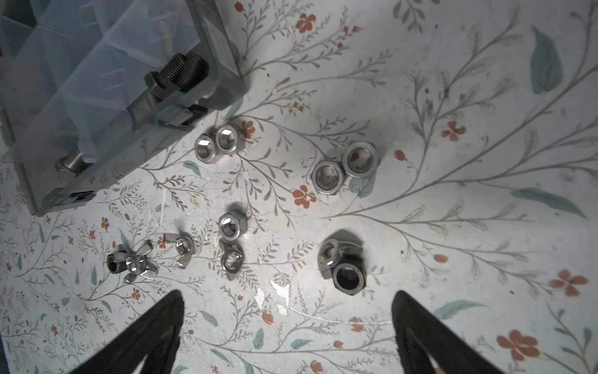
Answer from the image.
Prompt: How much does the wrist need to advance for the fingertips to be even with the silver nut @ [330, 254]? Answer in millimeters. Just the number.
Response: 58

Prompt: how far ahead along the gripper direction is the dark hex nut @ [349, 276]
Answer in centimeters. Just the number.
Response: 4.6

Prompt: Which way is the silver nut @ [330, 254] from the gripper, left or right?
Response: right

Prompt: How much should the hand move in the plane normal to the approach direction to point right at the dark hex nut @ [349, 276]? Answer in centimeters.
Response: right 4.7, then down 4.0

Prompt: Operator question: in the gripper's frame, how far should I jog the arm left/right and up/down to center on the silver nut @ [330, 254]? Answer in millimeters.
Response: right 34, then down 31

